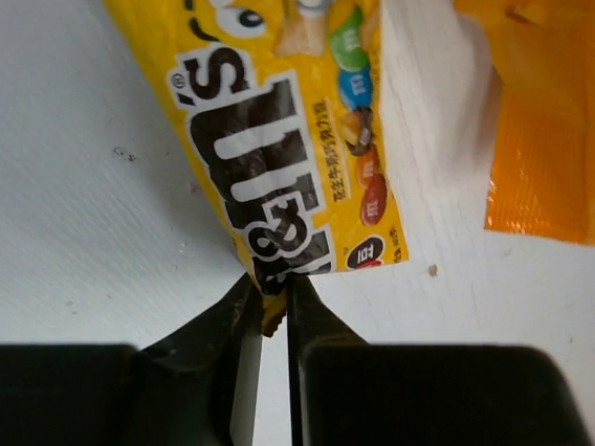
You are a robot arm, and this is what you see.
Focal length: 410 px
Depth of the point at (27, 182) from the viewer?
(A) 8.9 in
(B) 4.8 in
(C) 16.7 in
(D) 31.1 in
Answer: B
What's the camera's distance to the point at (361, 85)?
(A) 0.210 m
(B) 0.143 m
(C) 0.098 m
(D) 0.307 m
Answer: C
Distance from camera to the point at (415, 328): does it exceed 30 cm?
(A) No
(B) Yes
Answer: A
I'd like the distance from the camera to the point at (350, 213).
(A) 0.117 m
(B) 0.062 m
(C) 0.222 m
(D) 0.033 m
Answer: A
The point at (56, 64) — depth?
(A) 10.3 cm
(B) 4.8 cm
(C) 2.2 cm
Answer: A
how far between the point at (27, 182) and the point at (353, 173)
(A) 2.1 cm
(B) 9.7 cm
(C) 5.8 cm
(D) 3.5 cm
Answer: B
